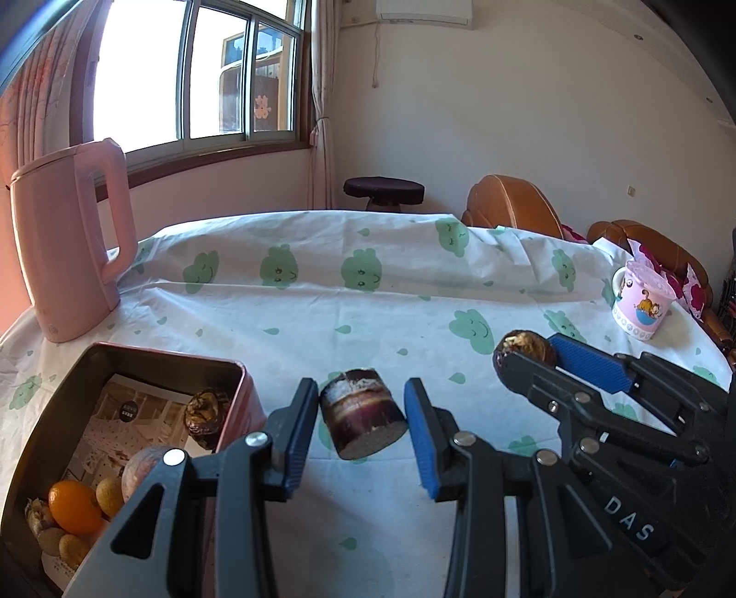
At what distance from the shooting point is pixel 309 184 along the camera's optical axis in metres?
2.11

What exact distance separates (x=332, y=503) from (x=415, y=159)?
2.46 m

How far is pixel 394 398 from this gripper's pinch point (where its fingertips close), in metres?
0.07

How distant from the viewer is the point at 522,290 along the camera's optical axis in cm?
30.9

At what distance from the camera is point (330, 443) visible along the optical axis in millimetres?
156

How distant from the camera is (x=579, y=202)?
1.79 metres

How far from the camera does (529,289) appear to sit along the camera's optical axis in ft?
1.02

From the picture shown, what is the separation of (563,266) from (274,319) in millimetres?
376

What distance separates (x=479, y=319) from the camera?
270 millimetres

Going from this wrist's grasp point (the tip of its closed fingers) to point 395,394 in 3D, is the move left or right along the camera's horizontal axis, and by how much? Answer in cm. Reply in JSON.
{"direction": "right", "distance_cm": 2.5}

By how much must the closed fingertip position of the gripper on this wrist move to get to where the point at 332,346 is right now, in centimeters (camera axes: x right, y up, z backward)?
(-2.2, 0.9, -9.6)

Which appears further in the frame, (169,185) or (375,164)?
(375,164)

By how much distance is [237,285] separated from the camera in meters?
0.29

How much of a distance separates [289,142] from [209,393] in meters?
2.07

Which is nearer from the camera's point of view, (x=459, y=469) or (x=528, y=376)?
(x=459, y=469)

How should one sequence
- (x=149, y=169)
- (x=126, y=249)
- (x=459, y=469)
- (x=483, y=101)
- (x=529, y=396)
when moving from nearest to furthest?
(x=459, y=469)
(x=529, y=396)
(x=126, y=249)
(x=149, y=169)
(x=483, y=101)

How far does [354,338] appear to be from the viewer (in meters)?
0.24

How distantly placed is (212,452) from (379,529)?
0.11 m

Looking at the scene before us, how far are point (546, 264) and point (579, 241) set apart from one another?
1415 millimetres

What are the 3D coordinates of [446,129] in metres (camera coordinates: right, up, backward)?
(0.708, 1.525, -1.864)

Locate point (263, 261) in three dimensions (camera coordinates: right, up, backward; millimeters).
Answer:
(-108, 60, -300)

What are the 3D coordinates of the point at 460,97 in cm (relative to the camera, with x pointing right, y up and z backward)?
(81.8, 177.0, -167.0)

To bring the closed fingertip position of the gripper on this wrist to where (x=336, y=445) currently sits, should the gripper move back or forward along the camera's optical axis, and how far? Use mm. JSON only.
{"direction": "back", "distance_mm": 24}

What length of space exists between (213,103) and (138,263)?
1.43 m

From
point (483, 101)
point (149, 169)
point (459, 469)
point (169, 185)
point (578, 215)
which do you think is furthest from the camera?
point (578, 215)

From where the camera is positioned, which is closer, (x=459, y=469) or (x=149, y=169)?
(x=459, y=469)

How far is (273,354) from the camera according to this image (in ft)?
0.70
